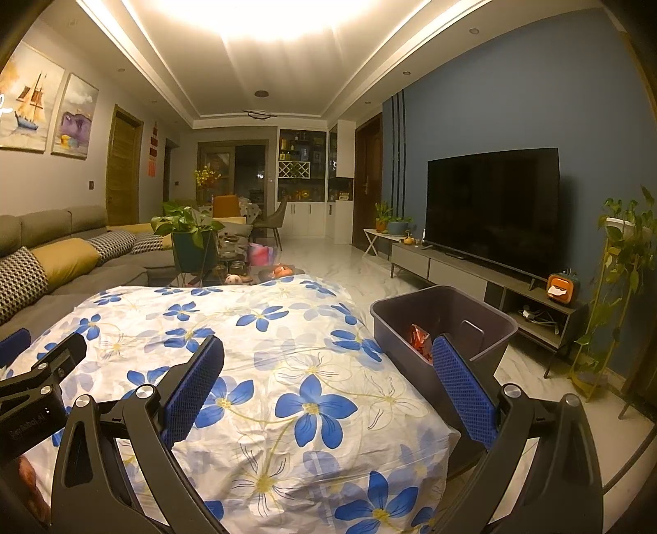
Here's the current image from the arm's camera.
> Tell me if pixel 195,324 is beyond 20 centimeters from the camera. Yes or no?
Yes
> Based on this photo, what's the distance between pixel 490,240 and pixel 342,77? Roughly is fine.
~305 centimeters
> i need the depth for pixel 490,240
Roughly is fine.
~166 centimeters
> What's the range from the camera to pixel 263,116? Roughly is fine.
~389 centimeters
> What depth does the camera see pixel 342,77 at? Roughly is fine.
~294 centimeters
